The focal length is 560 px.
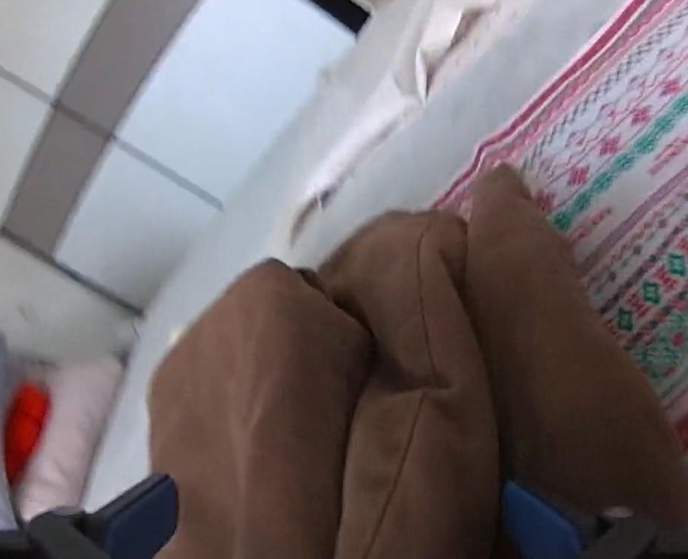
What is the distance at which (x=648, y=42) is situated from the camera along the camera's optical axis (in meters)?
0.32

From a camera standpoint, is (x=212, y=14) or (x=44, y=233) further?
(x=44, y=233)

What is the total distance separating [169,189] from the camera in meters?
2.13

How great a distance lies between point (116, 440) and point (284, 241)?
0.65 metres

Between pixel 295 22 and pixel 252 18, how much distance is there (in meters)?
0.15

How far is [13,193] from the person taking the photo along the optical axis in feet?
6.90

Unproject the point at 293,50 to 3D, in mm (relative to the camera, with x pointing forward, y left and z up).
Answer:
(1831, 173, 806)

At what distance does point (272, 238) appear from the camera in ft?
2.55

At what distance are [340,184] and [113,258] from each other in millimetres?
1929

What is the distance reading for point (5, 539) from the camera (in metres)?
0.07

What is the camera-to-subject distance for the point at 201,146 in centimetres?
202.7

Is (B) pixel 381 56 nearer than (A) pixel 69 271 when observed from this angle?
Yes

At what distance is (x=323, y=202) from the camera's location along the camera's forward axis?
0.68 m

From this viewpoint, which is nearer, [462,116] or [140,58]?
[462,116]

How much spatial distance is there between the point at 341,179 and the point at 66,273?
6.907ft

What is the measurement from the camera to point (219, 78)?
187.5cm

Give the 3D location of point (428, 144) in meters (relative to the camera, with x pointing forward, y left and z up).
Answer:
(0.535, -0.082, 0.134)
